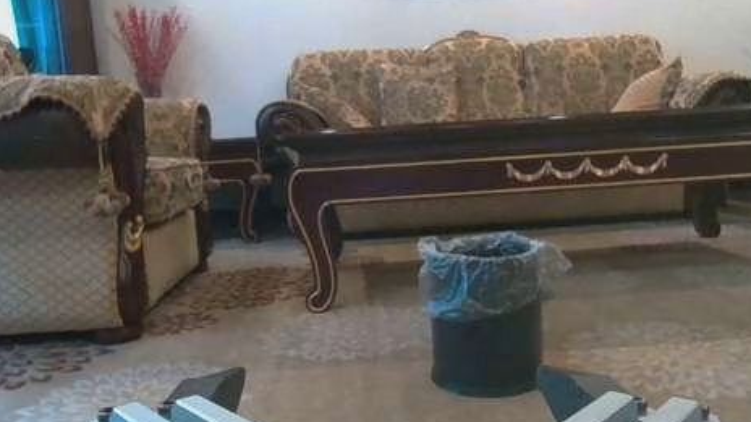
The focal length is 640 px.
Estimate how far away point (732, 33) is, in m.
3.793
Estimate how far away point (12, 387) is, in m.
1.382
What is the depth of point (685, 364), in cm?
127.5
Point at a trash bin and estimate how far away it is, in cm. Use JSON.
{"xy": [481, 282], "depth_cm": 116.3}
